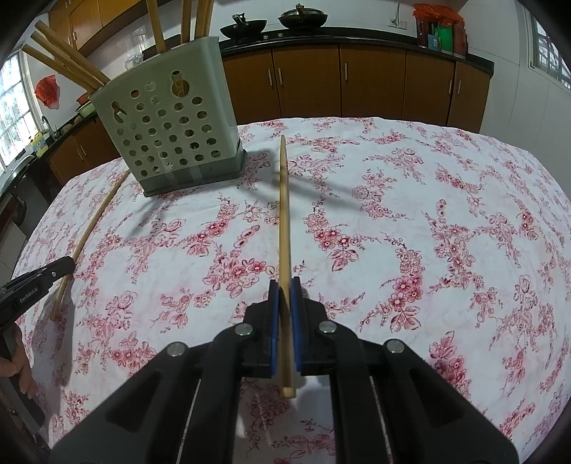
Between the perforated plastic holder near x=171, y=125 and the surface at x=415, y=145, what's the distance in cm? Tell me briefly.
Between the perforated plastic holder near x=171, y=125 and the surface at x=415, y=145, the distance is 28.0 cm.
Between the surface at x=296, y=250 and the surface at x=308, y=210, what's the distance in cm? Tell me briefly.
Between the surface at x=296, y=250 and the surface at x=308, y=210, the distance is 3.9 cm.
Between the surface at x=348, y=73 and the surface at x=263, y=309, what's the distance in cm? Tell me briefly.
Between the surface at x=348, y=73 and the surface at x=263, y=309, the distance is 134.2 cm.
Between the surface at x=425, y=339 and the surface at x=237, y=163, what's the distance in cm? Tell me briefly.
Between the surface at x=425, y=339 and the surface at x=237, y=163, the distance is 21.3 cm.
